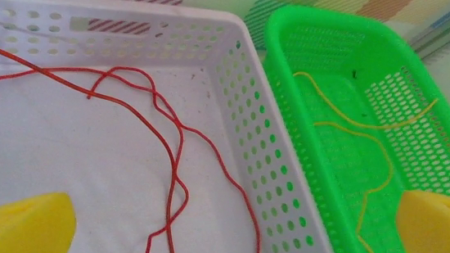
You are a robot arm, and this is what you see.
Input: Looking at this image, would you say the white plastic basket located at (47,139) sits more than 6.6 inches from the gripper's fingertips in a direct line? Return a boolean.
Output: true
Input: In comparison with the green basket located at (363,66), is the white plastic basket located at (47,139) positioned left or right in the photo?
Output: left
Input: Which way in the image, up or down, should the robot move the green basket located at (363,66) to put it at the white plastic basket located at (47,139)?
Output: down
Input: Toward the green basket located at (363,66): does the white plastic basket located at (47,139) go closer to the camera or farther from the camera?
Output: farther
